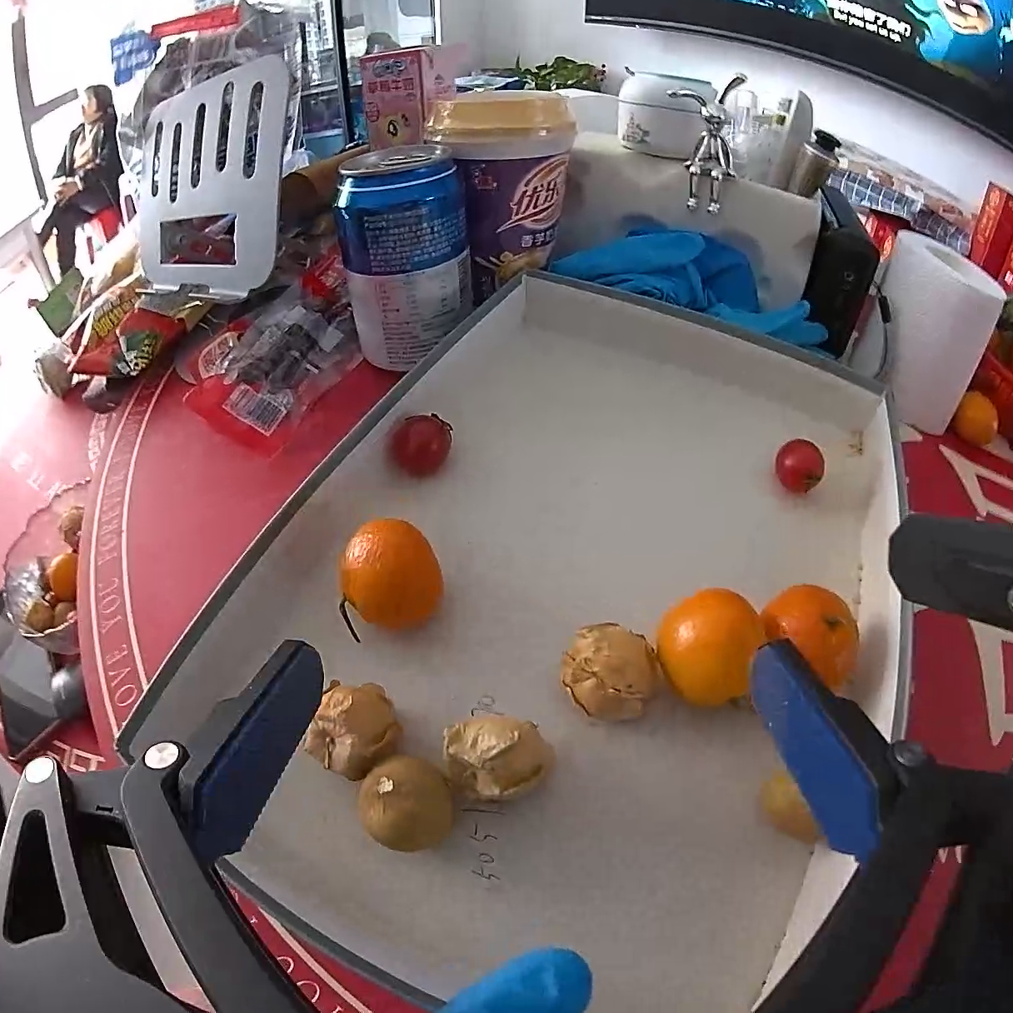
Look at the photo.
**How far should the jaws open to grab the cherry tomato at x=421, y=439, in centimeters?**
2.4

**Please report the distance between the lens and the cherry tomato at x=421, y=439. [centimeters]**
19.7

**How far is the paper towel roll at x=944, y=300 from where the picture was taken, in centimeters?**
18.8

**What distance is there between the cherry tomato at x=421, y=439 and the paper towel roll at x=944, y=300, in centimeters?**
26.9

